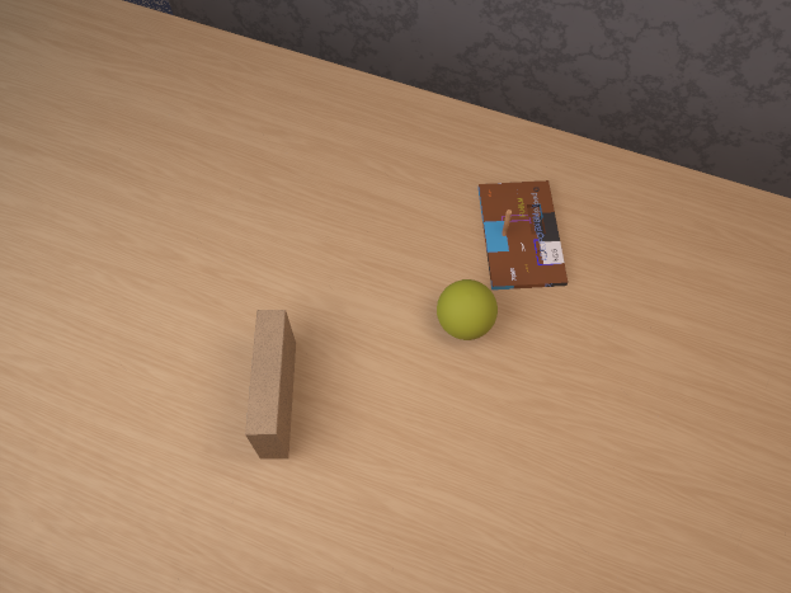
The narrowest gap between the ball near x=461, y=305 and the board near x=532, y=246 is 3 cm.
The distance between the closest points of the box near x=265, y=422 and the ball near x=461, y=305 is 17 cm.
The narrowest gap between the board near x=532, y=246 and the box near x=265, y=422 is 24 cm.
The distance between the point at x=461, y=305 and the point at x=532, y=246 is 16 cm.
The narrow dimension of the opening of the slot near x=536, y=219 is 2 cm.
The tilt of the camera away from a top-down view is 28°.
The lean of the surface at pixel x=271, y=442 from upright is 0°.
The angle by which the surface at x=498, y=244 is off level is 0°.
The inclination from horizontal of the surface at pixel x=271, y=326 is 0°.
